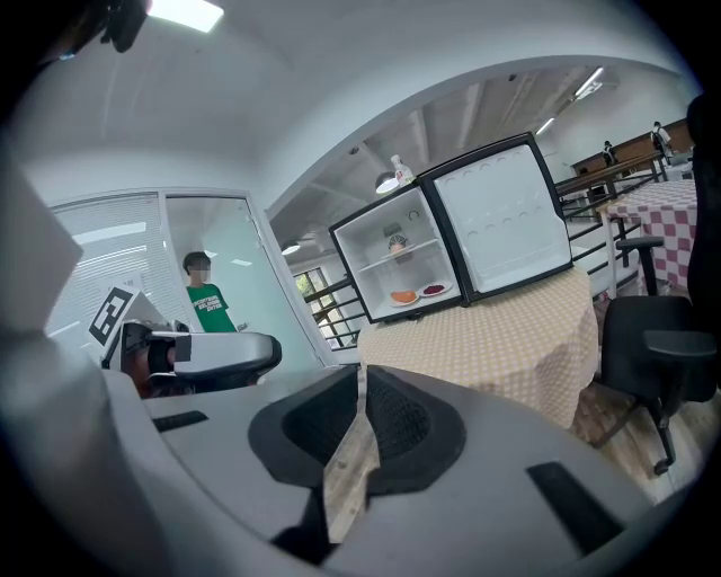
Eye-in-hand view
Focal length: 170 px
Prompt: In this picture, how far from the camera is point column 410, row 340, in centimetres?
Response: Around 55.8 centimetres.

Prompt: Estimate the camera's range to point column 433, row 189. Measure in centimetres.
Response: Point column 433, row 189 sits about 46.9 centimetres away.

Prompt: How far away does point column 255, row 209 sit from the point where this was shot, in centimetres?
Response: That's 166.4 centimetres.

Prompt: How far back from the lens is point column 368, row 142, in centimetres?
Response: Estimated at 257.1 centimetres.

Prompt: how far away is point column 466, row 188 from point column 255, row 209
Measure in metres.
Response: Close to 2.054 metres.

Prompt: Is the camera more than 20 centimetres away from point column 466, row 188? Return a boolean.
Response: true

